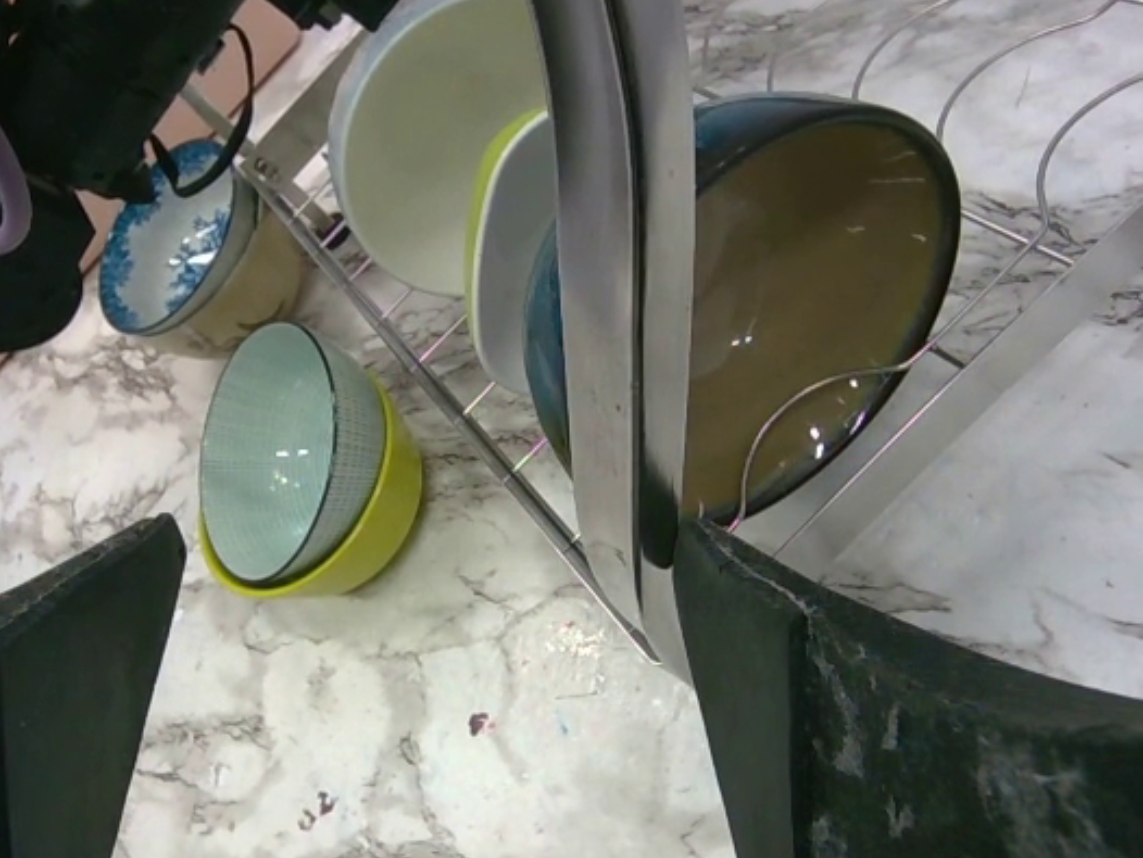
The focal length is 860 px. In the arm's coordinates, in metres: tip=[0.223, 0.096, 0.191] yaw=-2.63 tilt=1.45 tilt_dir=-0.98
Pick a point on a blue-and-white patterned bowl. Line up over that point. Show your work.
Blue-and-white patterned bowl: pixel (174, 248)
Where the gripper would land: (747, 728)
Error right in the picture ~ -0.265 m
Error up in the picture ~ 0.298 m
Picture right, in the arm's axes = (cos(yaw), sin(yaw)) = (cos(-2.63), sin(-2.63)) = (-0.872, -0.490)
Picture up, in the arm's axes = (-sin(yaw), cos(yaw)) = (0.490, -0.872)
Move = error right * picture right + error up * picture up = -0.265 * (-0.872, -0.490) + 0.298 * (0.490, -0.872) = (0.377, -0.130) m
Goal = tip + move = (0.223, 0.096) + (0.377, -0.130) = (0.600, -0.034) m
Distance to move = sqrt(0.377**2 + (-0.130)**2) = 0.399 m
Lined up to begin with (within 0.02 m)? 0.399 >= 0.02, so no
